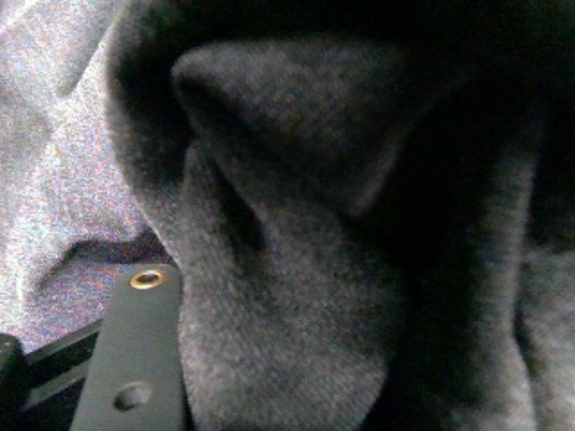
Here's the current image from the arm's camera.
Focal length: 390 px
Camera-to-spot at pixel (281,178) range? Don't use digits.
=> Sixty-three millimetres
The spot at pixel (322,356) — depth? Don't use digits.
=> Sixty millimetres
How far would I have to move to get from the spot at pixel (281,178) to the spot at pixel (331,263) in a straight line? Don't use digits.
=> Sixteen millimetres
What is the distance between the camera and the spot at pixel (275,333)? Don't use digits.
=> Sixty millimetres
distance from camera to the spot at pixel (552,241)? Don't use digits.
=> Fifty-eight millimetres
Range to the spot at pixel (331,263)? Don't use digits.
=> Sixty-three millimetres
